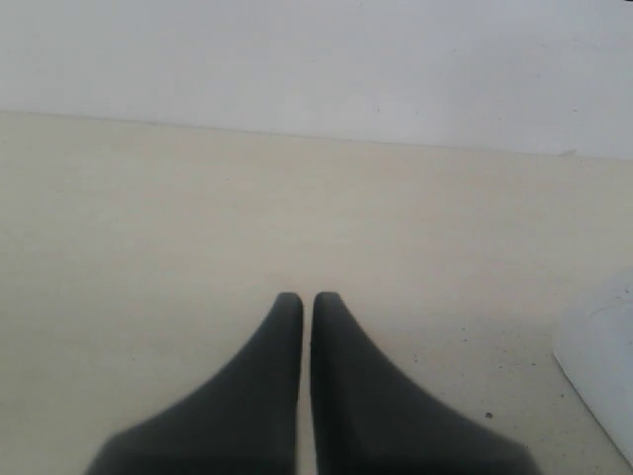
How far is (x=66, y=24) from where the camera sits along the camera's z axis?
619 mm

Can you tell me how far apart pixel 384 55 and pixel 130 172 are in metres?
0.349

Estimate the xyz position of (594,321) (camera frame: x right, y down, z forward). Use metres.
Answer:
(0.183, 0.069, 0.321)

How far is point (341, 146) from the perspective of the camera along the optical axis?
2.227 feet

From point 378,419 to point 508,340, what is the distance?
1.202 feet

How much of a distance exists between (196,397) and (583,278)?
482 millimetres

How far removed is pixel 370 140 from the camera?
27.56 inches

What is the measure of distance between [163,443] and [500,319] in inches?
15.82

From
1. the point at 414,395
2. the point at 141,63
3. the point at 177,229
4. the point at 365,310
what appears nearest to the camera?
the point at 414,395

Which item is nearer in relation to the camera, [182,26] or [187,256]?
[187,256]

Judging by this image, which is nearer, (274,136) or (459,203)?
(459,203)

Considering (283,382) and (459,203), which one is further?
(459,203)

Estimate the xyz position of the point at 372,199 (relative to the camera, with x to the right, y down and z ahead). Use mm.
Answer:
(67, -19, 561)

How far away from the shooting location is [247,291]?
416 mm

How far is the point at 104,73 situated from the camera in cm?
65.4

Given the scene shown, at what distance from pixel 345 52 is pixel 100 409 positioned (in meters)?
0.493

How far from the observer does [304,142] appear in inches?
26.74

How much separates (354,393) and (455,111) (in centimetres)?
65.5

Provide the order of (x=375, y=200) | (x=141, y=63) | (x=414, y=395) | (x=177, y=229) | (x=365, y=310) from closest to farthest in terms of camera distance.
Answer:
(x=414, y=395), (x=365, y=310), (x=177, y=229), (x=375, y=200), (x=141, y=63)

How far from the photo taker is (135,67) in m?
0.648

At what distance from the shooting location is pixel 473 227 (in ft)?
1.730

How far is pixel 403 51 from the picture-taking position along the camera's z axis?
63.1cm

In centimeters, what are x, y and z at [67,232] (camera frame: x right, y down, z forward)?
(-23.6, 1.6, 47.0)
